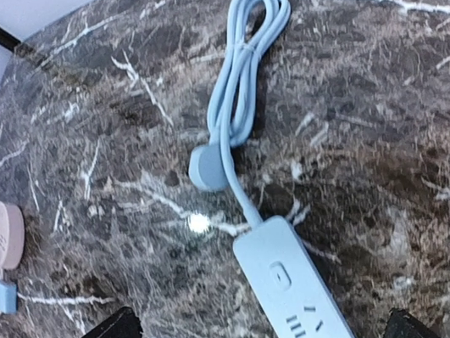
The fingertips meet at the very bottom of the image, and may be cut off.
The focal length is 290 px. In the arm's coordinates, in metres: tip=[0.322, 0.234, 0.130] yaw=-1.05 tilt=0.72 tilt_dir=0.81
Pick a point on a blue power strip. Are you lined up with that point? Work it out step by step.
Blue power strip: at (304, 318)
Spot straight below the gripper: (299, 292)
Error right in the picture ≈ 0.003 m
Error up in the picture ≈ -0.018 m
Picture right, in the arm's axes = (cos(yaw), sin(yaw)) = (cos(-1.05), sin(-1.05)) = (0.498, -0.867)
Picture up, in the arm's axes = (-sin(yaw), cos(yaw)) = (0.867, 0.498)
Move = error right × picture right + error up × picture up = 0.003 × (0.498, -0.867) + (-0.018) × (0.867, 0.498) = (-0.014, -0.012) m
New position = tip + move = (0.322, 0.234) + (-0.014, -0.012) = (0.308, 0.222) m
Length of the move = √((-0.014)² + (-0.012)²) = 0.018 m
Lined up (within 0.02 m)? 0.018 < 0.02, so yes
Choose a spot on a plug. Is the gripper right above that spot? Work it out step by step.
Plug: at (204, 166)
Spot straight below the gripper: (299, 292)
Error right in the picture ≈ -0.069 m
Error up in the picture ≈ 0.090 m
Picture right, in the arm's axes = (cos(yaw), sin(yaw)) = (cos(-1.05), sin(-1.05)) = (0.498, -0.867)
Picture up, in the arm's axes = (-sin(yaw), cos(yaw)) = (0.867, 0.498)
Move = error right × picture right + error up × picture up = -0.069 × (0.498, -0.867) + 0.090 × (0.867, 0.498) = (0.044, 0.105) m
New position = tip + move = (0.322, 0.234) + (0.044, 0.105) = (0.366, 0.339) m
Length of the move = √(0.044² + 0.105²) = 0.114 m
Lined up (within 0.02 m)? 0.114 ≥ 0.02, so no
